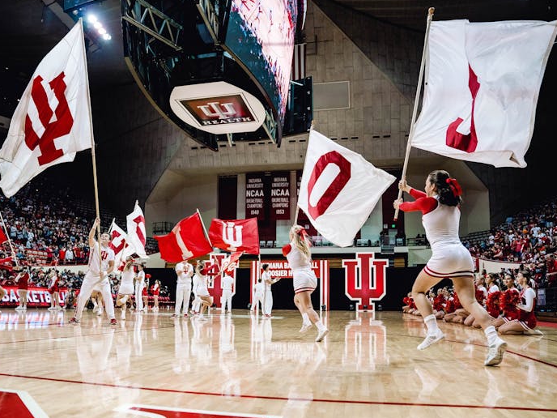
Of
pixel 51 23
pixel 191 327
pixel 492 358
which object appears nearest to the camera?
pixel 492 358

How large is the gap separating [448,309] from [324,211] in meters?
8.46

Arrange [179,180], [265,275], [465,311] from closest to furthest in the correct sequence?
1. [465,311]
2. [265,275]
3. [179,180]

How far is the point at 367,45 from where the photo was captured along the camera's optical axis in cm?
2849

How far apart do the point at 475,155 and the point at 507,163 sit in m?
0.32

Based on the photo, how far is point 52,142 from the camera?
6.12 m

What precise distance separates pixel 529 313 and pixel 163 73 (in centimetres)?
962

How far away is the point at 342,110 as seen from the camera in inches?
1150

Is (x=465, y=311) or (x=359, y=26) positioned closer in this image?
(x=465, y=311)

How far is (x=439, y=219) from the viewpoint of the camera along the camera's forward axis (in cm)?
480

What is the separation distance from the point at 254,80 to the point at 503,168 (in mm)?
24023

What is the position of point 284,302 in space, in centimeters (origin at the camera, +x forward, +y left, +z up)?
(2571, -33, -521)

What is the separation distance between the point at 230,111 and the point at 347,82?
1867 centimetres

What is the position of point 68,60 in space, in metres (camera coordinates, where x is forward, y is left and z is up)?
(6.49, 3.00, 2.12)

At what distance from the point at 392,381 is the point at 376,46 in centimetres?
2774

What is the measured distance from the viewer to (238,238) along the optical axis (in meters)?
15.1

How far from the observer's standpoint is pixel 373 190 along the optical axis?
7.37m

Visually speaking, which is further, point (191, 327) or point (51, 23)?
point (51, 23)

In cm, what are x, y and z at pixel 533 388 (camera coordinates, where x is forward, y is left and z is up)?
(342, -185, -130)

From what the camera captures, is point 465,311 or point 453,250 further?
point 465,311

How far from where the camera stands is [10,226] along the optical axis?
23.1m

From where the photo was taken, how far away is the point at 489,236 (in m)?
26.3

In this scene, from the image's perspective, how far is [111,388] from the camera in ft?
9.99
